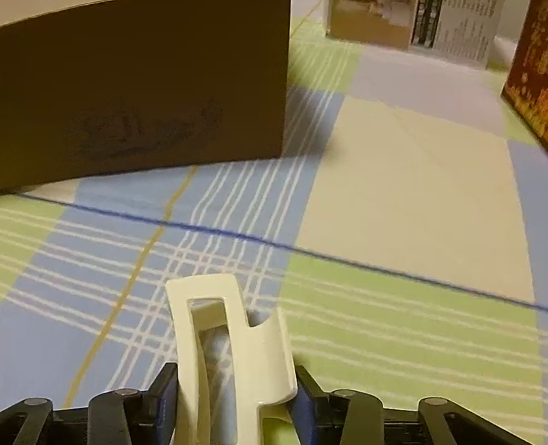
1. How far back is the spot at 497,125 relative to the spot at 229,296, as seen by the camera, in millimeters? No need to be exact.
180 mm.
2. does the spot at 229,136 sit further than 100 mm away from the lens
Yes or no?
yes
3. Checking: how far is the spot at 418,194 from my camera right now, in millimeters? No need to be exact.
Maybe 259 mm.
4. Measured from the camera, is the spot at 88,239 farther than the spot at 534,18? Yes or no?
no
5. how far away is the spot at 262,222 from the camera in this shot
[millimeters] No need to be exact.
Close to 237 mm.
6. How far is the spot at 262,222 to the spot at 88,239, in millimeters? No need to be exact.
~102 mm
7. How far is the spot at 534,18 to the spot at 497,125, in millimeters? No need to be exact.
They're about 112 mm apart.
